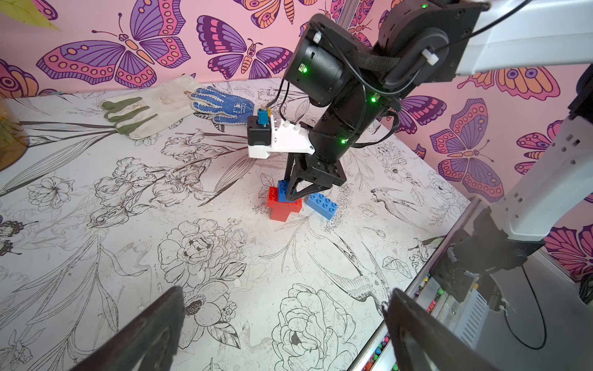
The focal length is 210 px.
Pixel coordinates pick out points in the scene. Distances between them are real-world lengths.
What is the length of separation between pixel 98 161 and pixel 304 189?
387mm

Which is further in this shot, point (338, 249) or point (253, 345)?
point (338, 249)

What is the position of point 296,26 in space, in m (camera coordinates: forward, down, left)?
(0.704, -0.493, -0.023)

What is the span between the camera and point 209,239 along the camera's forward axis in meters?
0.36

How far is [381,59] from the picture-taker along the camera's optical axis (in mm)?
206

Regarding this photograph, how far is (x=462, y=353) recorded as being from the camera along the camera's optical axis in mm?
61

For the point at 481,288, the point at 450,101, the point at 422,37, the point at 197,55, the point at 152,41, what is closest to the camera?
the point at 422,37

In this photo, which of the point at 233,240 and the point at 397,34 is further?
the point at 233,240

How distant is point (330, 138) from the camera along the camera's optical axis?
11.03 inches

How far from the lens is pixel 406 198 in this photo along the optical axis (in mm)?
565

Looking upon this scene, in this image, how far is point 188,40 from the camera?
1.798 feet

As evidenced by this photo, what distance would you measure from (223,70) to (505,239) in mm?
778

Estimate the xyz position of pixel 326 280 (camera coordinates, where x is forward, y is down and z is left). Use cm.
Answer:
(37.3, 16.5, -6.7)

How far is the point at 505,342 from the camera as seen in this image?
393 millimetres

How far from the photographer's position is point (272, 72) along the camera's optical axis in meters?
0.77

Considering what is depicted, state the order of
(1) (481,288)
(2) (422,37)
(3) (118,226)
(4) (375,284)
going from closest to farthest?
(2) (422,37)
(3) (118,226)
(4) (375,284)
(1) (481,288)

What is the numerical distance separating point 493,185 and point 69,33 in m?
1.10

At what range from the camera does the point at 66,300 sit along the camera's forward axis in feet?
0.87

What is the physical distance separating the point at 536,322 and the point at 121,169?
88.9 cm

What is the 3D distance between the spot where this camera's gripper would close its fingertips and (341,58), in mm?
217

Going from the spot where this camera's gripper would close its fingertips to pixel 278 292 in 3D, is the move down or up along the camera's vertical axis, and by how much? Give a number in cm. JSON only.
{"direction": "down", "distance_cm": 11.9}

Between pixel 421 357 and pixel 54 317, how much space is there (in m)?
0.39

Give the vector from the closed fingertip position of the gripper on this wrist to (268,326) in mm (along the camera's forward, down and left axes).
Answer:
(213, 150, 31)

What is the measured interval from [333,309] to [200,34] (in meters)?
0.68

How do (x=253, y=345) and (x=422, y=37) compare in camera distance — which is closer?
(x=422, y=37)

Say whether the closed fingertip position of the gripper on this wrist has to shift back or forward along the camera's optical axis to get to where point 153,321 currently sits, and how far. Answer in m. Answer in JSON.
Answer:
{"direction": "back", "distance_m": 0.023}

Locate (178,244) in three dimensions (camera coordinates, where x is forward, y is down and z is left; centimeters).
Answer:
(34.1, 9.5, 18.2)
